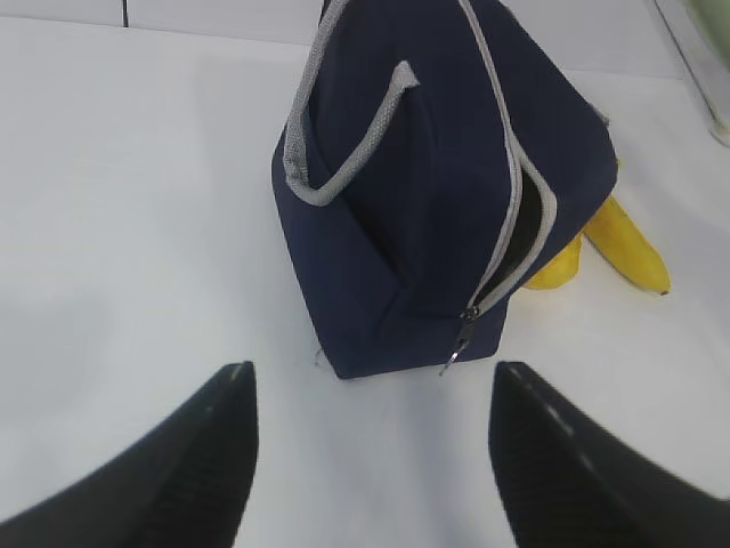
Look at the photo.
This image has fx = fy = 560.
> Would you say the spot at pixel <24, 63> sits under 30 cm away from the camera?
No.
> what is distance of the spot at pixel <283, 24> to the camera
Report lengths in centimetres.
64.9 cm.
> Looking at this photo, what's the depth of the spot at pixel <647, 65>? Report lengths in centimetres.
84.0 cm.
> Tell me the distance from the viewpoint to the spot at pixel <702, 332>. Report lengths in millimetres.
538 mm.
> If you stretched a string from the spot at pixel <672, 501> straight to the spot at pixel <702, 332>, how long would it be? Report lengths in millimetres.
549 mm.
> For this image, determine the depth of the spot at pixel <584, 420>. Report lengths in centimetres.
9.2 cm.
